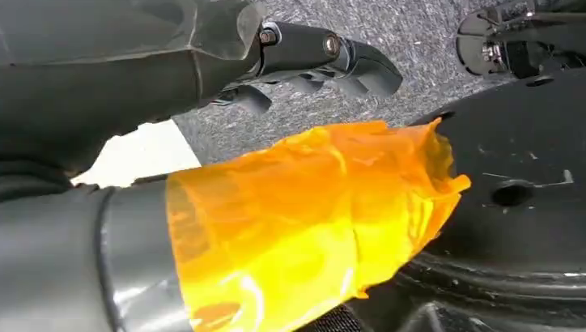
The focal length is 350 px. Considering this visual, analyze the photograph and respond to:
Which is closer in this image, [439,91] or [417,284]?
[417,284]

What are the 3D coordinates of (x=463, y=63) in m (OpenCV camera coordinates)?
(0.288, -0.173, 0.577)

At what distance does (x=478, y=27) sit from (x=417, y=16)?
10.8 centimetres

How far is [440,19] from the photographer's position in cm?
57.2

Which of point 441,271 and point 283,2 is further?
point 283,2

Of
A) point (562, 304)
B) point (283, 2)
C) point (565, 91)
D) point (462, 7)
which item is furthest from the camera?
point (283, 2)

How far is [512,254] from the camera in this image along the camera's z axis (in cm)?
6.8

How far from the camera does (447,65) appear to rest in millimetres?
600

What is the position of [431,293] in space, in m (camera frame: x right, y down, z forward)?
(0.032, 0.030, 0.077)

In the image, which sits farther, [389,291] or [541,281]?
[389,291]

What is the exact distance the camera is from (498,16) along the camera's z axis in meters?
0.500

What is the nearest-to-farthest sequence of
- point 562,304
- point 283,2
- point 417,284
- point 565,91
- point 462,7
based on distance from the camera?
1. point 562,304
2. point 417,284
3. point 565,91
4. point 462,7
5. point 283,2

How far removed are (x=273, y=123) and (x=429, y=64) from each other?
41.5 centimetres

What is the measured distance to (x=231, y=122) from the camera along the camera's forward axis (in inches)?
38.60

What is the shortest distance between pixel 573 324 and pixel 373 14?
2.149 feet

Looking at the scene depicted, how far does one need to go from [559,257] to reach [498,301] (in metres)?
0.015

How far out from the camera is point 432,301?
75 mm

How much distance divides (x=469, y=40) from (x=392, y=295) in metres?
0.570

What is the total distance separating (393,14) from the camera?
2.010ft

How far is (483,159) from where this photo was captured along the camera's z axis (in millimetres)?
96

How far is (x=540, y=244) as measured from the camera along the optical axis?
2.61 inches

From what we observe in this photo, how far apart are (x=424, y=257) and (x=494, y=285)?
0.017m

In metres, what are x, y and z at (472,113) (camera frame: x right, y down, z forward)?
(0.065, -0.019, 0.122)
